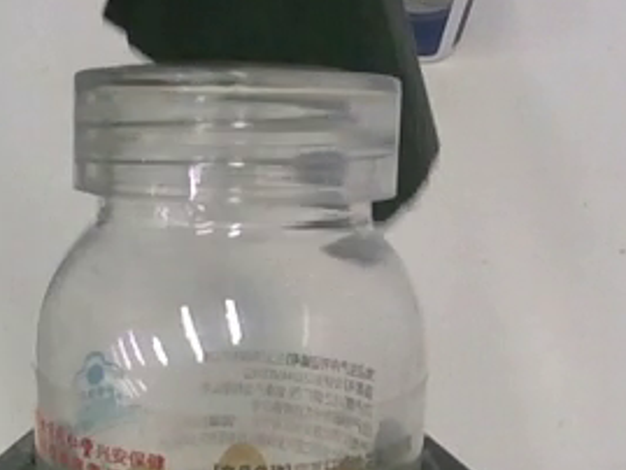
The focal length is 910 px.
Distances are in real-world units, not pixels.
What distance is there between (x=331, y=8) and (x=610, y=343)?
0.299m

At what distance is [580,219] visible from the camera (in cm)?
44.7

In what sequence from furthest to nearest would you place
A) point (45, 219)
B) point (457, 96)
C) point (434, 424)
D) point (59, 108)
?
point (457, 96) > point (59, 108) > point (45, 219) > point (434, 424)

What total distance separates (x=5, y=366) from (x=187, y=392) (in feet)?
0.966

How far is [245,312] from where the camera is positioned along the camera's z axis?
0.314 ft

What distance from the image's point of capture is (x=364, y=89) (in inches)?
4.00

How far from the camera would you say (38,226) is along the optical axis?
40.5 cm

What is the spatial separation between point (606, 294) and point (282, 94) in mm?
357

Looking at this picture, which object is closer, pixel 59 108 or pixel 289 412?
pixel 289 412

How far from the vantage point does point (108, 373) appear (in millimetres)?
96

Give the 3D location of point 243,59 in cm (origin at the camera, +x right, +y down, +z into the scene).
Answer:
(-1.2, -3.0, 16.0)

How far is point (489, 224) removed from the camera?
1.438ft

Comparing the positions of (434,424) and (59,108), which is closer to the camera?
(434,424)

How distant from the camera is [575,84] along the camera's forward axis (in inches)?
19.70

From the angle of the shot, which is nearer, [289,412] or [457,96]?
[289,412]

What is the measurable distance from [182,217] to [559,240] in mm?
365

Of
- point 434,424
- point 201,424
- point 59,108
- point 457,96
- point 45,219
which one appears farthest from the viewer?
point 457,96

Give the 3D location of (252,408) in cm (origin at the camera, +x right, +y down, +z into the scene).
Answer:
(-0.7, 1.9, 9.5)

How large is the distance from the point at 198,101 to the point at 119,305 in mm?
23

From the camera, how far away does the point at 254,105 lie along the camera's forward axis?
0.094m

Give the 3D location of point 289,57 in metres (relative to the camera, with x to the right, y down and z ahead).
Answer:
(-0.004, -0.029, 0.155)

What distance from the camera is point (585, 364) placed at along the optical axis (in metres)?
0.400
